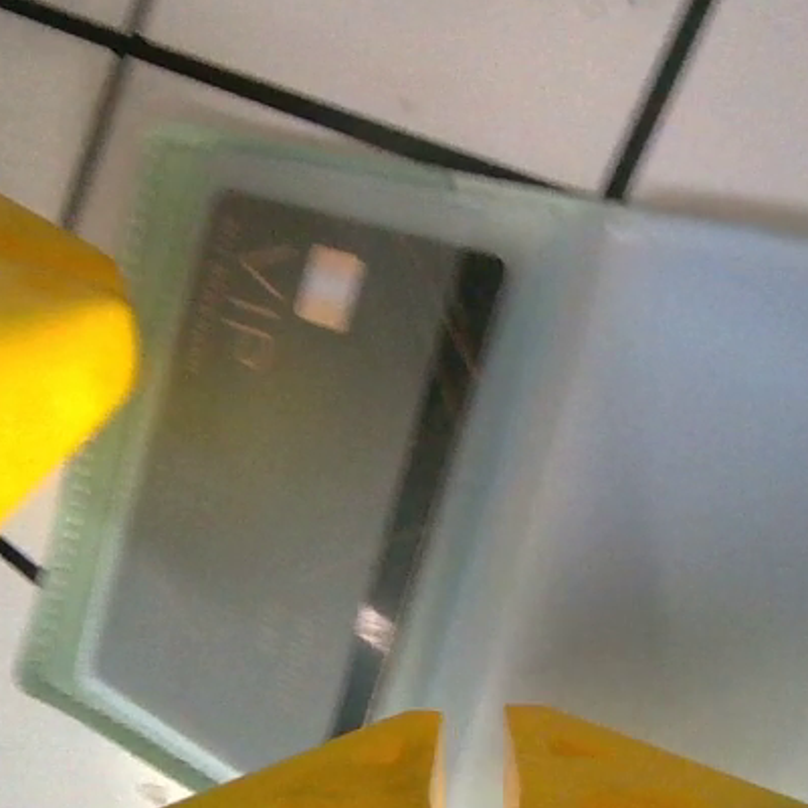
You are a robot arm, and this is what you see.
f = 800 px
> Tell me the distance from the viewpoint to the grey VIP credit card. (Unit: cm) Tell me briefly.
The grey VIP credit card is at a depth of 12.2 cm.
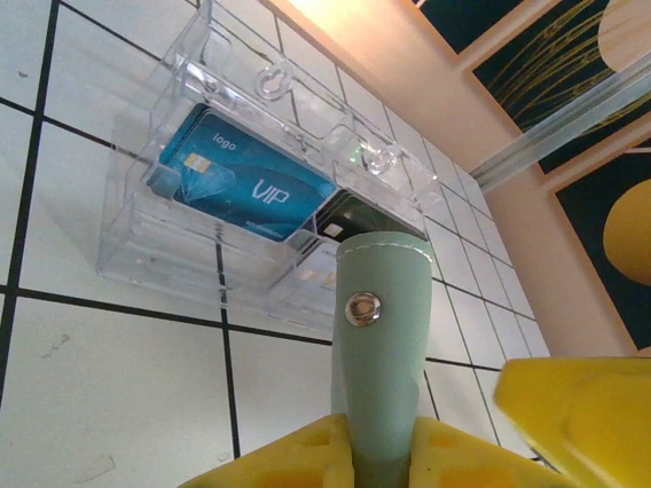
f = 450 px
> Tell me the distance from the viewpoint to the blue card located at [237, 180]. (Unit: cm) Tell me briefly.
The blue card located at [237, 180] is at a depth of 23.6 cm.
